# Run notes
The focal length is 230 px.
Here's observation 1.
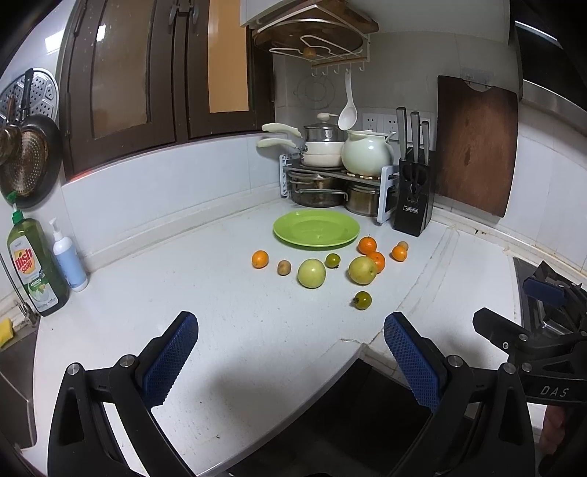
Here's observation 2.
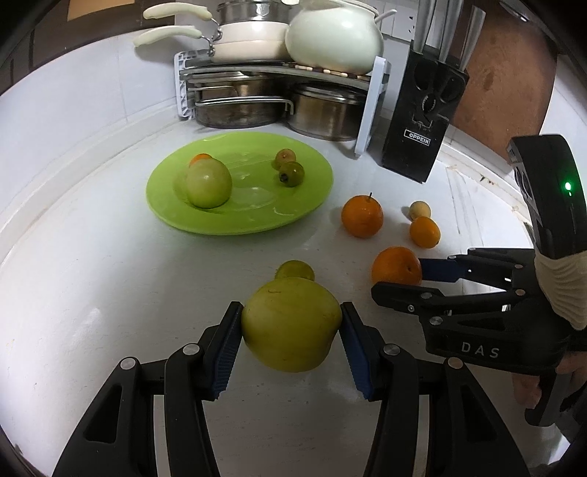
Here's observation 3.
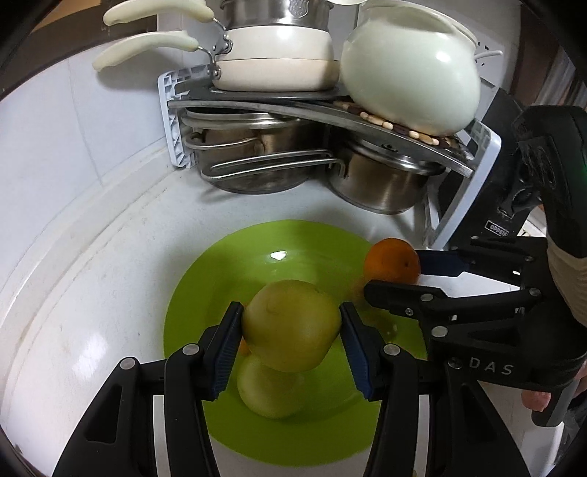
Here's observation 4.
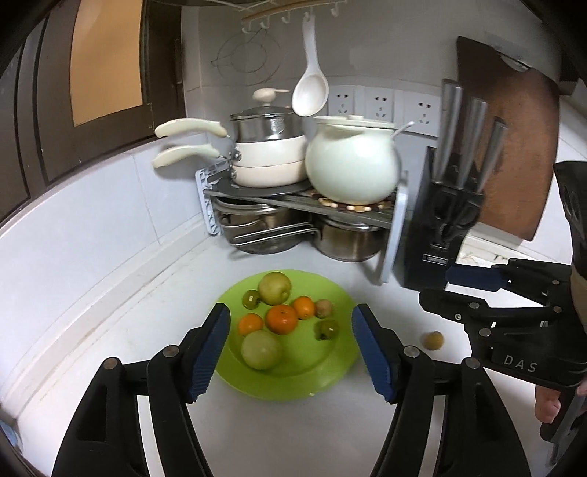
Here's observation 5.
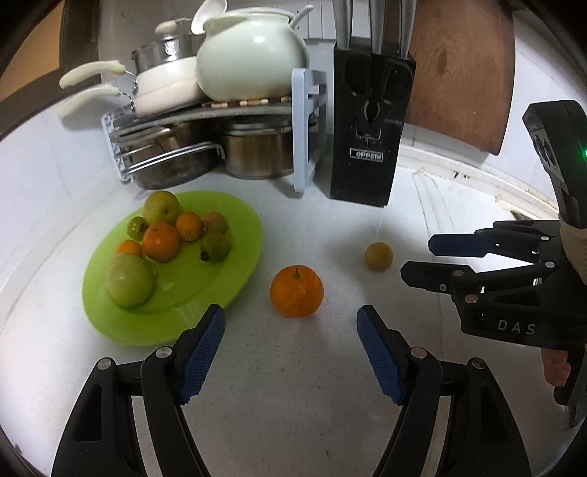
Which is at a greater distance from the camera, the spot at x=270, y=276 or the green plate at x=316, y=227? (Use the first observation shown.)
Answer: The green plate at x=316, y=227.
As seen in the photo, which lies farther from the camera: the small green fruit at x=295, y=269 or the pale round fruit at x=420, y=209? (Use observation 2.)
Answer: The pale round fruit.
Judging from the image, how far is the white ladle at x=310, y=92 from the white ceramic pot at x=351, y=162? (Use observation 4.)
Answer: 18.2 cm.
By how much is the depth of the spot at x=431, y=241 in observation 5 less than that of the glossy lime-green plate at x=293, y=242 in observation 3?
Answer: 7.0 cm.
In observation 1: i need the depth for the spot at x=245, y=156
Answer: 70.3 cm.
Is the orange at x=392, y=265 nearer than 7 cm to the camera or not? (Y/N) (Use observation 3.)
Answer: N.
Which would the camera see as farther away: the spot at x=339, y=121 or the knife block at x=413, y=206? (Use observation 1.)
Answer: The spot at x=339, y=121.
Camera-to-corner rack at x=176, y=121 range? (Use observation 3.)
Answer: 25.8 cm.
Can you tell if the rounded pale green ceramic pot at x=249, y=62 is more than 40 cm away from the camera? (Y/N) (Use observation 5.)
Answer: N.
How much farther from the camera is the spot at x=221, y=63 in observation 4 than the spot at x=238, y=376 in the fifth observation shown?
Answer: 21.4 cm.
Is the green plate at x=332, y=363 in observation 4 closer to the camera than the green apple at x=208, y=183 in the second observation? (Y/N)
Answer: N.
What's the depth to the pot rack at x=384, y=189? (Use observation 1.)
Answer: 54.7 cm.
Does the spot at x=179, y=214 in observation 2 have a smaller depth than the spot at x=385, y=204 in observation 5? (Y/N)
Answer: Y.
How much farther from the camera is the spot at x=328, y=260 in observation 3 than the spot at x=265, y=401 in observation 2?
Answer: 10.7 cm.
